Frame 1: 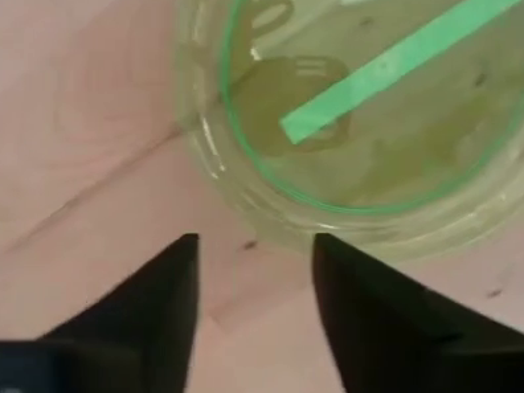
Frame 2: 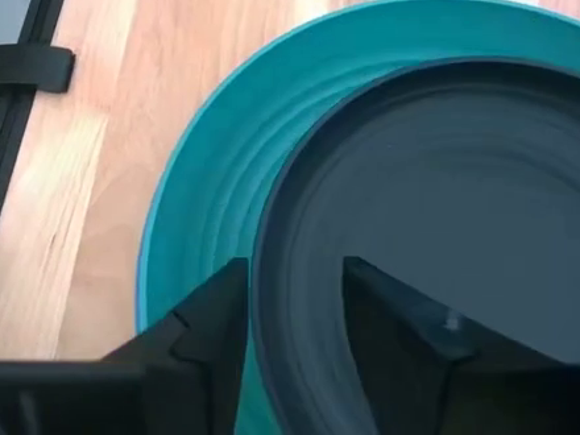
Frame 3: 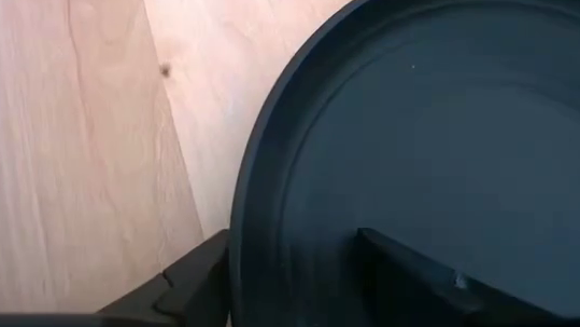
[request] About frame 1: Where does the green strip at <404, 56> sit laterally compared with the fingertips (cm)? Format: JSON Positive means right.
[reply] {"right_cm": 5.7}
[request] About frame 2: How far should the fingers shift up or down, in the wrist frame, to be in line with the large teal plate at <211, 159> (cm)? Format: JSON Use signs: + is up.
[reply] {"up_cm": 0.8}
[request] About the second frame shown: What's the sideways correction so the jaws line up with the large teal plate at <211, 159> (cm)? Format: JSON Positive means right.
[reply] {"right_cm": -2.8}
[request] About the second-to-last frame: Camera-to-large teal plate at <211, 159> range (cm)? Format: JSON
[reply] {"answer_cm": 18.5}
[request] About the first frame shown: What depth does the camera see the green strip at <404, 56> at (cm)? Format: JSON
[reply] {"answer_cm": 15.4}
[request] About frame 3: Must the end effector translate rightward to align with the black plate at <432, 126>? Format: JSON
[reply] {"answer": true}
